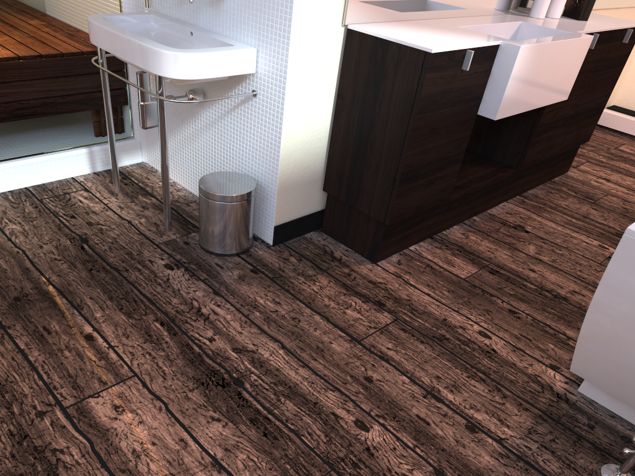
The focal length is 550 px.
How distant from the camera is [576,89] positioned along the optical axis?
8.81ft

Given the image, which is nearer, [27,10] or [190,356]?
[190,356]

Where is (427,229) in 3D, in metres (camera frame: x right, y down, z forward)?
(0.48, -0.14, 2.41)

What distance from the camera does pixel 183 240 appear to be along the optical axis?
2244mm

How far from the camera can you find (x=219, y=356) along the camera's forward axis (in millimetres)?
1713

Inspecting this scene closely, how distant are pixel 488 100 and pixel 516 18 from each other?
0.71m

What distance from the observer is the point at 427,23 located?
2121mm

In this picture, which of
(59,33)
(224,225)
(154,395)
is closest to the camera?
(154,395)

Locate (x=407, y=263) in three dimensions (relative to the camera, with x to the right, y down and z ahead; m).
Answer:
(0.37, 0.02, 2.28)

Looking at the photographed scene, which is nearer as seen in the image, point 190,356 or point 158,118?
point 190,356

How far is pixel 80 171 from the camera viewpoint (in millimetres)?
2620

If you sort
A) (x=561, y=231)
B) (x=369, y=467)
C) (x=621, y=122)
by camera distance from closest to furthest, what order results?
1. (x=369, y=467)
2. (x=561, y=231)
3. (x=621, y=122)

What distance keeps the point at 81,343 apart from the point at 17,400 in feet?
0.83

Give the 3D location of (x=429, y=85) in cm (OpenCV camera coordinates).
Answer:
(37, -57, 180)

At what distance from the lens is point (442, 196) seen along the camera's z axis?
2290 millimetres

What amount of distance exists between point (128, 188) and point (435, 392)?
1.70 meters

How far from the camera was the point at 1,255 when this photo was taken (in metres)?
2.03

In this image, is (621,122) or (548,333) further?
(621,122)

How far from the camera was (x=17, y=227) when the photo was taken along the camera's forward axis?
86.1 inches

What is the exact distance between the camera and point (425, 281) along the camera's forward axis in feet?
7.15

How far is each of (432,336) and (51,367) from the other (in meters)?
1.21

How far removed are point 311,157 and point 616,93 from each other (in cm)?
330

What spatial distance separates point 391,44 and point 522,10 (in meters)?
1.24
